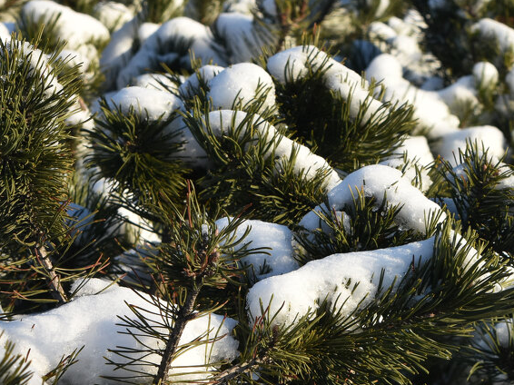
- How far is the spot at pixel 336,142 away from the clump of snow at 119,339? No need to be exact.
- About 40cm.
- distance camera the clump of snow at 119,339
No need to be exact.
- About 74cm.
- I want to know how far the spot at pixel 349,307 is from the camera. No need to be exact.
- About 76cm.
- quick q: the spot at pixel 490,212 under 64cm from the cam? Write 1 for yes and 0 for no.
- 0
